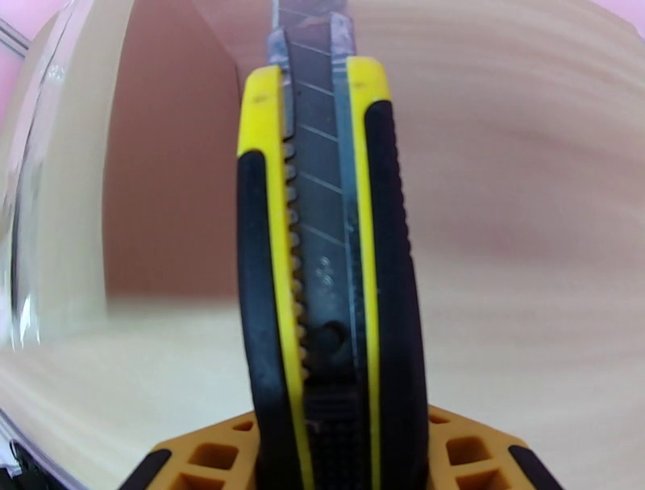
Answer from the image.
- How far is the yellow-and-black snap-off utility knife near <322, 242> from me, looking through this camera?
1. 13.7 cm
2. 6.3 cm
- 2
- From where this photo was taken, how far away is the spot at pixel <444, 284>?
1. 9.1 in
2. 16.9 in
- 1
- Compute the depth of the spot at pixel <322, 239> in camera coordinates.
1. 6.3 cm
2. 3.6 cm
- 1
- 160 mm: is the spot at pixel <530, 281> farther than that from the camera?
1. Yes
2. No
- 1
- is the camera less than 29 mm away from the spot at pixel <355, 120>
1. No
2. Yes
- 1
